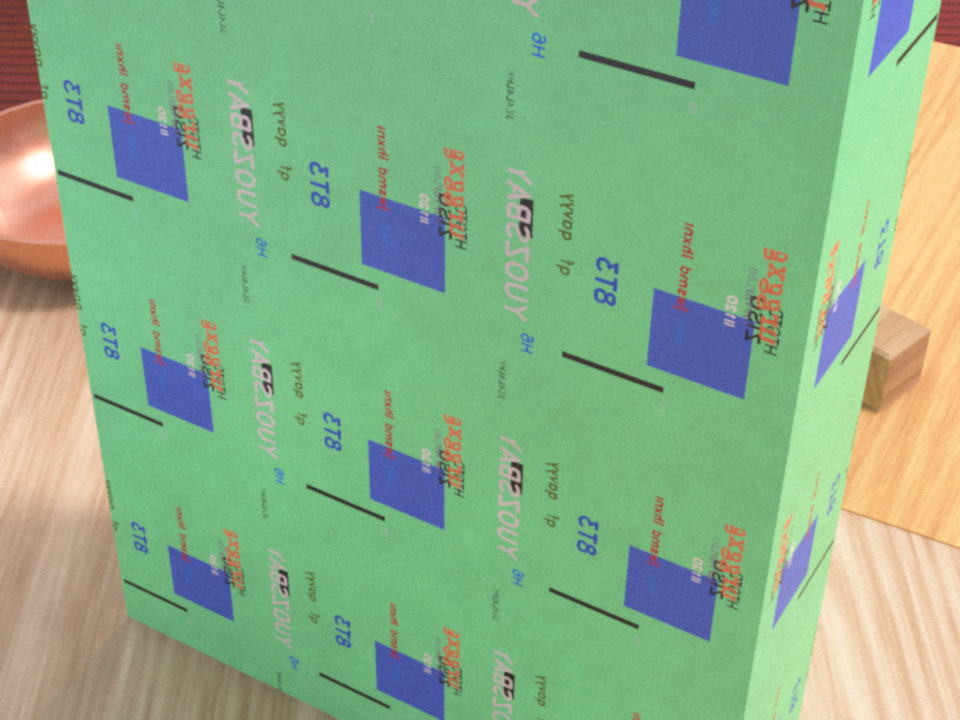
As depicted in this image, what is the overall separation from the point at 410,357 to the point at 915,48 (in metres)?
0.140

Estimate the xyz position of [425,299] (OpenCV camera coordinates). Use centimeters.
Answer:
(-1.3, -1.4, 39.4)

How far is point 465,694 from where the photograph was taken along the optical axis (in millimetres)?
469

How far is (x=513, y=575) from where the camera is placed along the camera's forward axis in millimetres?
431

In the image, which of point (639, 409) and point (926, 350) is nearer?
point (639, 409)

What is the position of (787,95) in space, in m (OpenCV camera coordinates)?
(0.058, -0.050, 0.315)

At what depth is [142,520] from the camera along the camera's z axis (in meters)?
0.508

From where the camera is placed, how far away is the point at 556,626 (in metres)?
0.433

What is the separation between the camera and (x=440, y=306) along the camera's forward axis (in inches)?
15.45

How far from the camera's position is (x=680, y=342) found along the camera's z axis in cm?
36.0

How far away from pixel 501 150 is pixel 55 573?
27.5cm

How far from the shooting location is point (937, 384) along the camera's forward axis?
646 millimetres

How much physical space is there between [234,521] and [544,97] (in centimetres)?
19.1

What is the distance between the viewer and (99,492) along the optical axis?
591 mm

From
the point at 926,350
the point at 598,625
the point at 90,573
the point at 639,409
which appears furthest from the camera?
the point at 926,350

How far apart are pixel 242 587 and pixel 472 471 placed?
0.375 feet

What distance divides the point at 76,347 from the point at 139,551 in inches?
6.43

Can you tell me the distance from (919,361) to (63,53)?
0.359 m

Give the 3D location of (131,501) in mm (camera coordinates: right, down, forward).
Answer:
(-106, 43, 506)

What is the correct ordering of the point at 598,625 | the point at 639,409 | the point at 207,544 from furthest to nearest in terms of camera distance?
1. the point at 207,544
2. the point at 598,625
3. the point at 639,409

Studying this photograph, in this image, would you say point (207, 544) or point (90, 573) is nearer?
point (207, 544)

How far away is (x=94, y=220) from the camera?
17.44 inches
